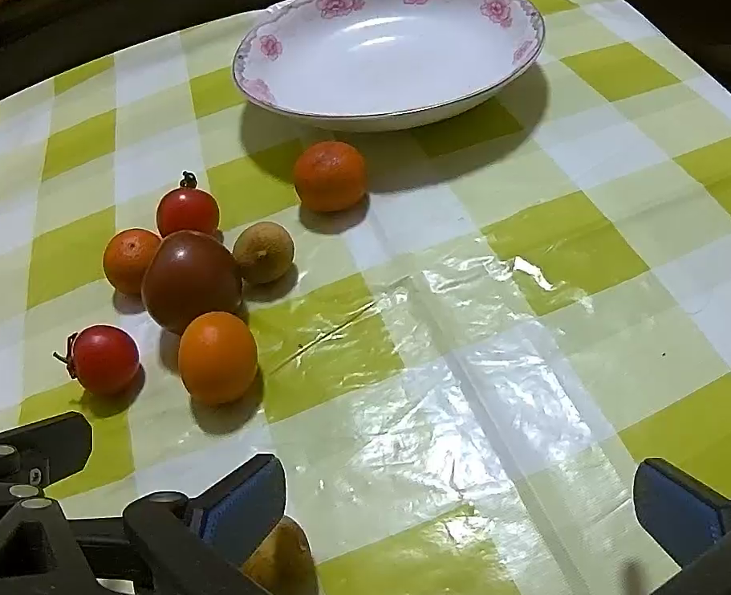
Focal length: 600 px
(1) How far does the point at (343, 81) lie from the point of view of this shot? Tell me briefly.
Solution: The z-distance from the camera to the point at (343, 81) is 34.1 cm.
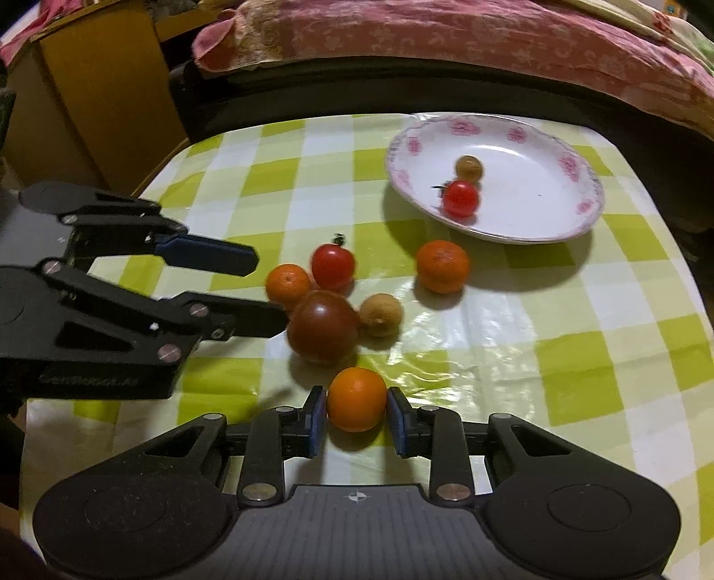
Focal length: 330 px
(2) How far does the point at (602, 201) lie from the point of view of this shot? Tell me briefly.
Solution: The z-distance from the camera to the point at (602, 201) is 19.0 cm.
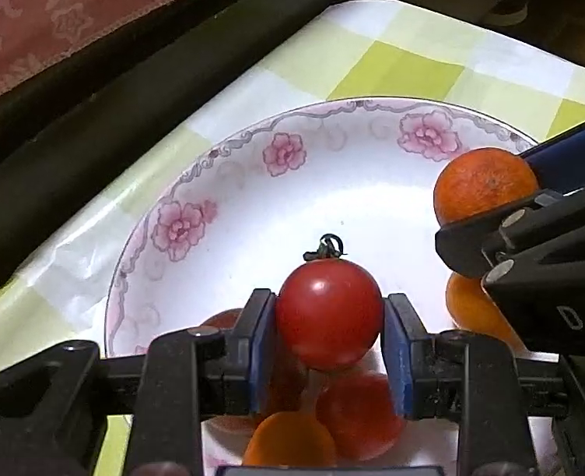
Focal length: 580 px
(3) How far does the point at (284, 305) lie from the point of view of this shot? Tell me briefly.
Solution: The z-distance from the camera to the point at (284, 305) is 14.7 cm.
